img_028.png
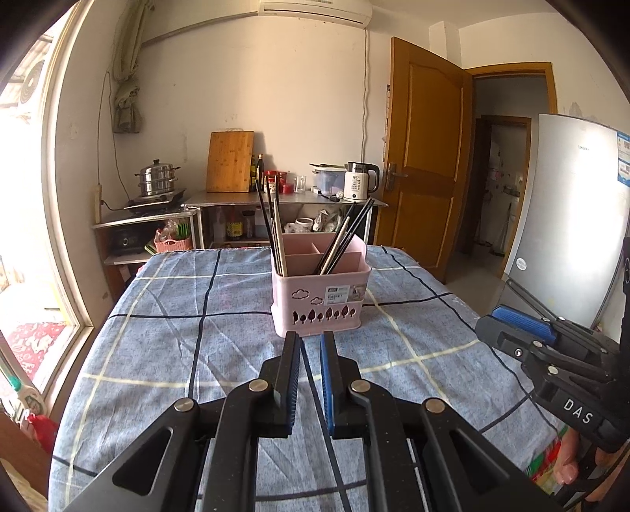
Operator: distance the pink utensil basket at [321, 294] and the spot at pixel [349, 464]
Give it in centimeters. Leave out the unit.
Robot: 24.0
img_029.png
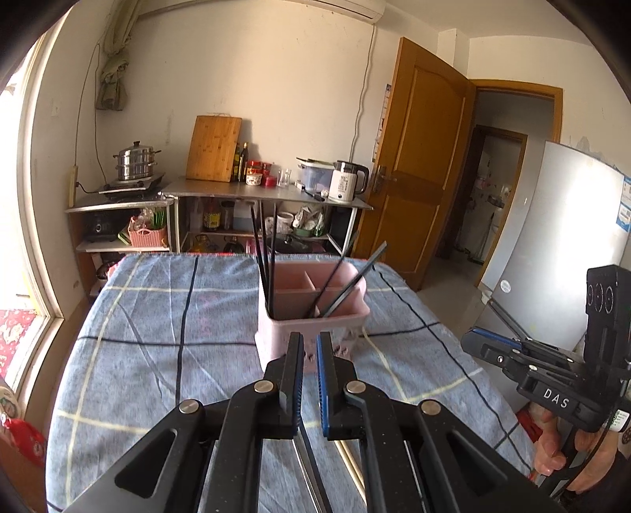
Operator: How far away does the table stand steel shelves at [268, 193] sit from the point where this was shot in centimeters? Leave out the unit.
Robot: 128.9
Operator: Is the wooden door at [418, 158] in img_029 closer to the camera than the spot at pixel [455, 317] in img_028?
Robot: nope
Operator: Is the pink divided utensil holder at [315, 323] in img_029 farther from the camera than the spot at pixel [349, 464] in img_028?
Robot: yep
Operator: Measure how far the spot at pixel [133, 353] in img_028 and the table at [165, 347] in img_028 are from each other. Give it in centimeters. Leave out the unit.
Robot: 6.0
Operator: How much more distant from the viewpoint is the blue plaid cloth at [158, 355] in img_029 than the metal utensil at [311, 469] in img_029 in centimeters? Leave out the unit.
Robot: 8.8
